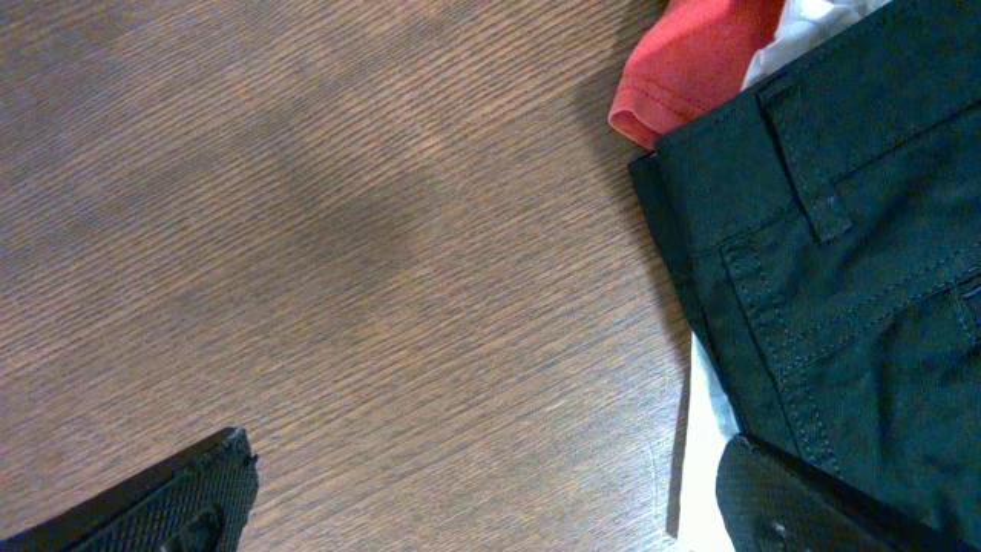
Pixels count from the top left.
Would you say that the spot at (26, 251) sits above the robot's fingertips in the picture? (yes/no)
Yes.

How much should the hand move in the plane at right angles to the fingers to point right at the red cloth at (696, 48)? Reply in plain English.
Relative to where the gripper currently aims, the red cloth lies 7.5 cm right and 7.1 cm up.

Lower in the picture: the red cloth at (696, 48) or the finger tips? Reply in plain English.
In the picture, the finger tips appear lower than the red cloth at (696, 48).

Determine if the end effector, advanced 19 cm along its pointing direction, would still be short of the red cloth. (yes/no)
no

